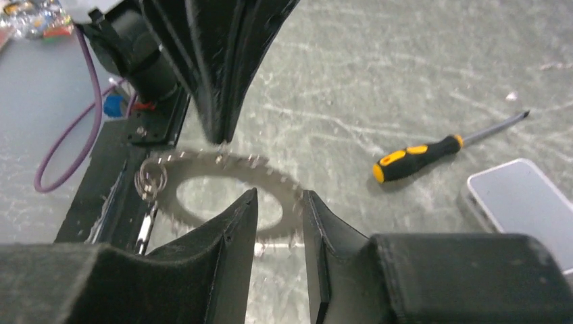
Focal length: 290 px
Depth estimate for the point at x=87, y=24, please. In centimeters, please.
31.8 cm.
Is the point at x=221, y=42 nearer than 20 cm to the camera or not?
Yes.
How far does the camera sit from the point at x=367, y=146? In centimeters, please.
35.3 cm.
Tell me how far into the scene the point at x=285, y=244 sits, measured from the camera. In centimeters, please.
30.6 cm.
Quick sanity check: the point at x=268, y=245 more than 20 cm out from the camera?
Yes.
